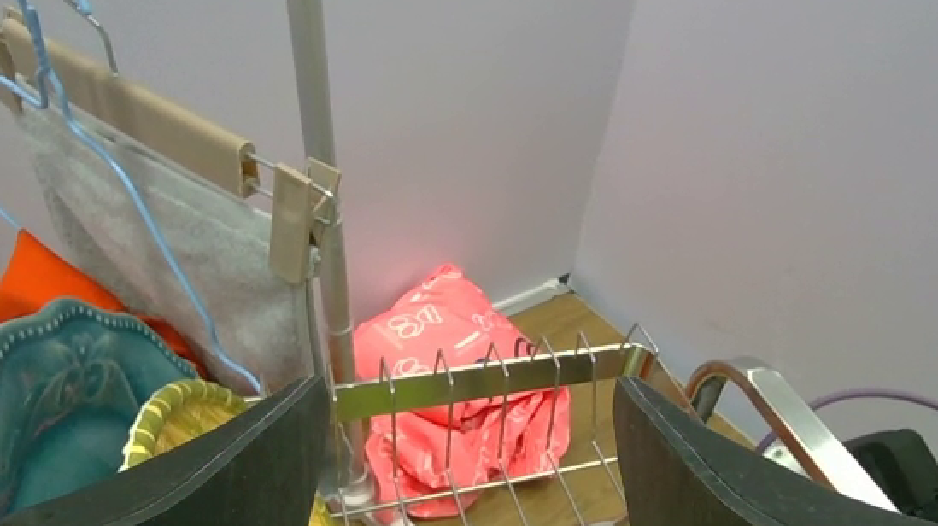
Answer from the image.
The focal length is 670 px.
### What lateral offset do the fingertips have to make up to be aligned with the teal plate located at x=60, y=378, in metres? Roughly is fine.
Left: 0.13 metres

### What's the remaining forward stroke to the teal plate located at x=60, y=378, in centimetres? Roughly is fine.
3 centimetres

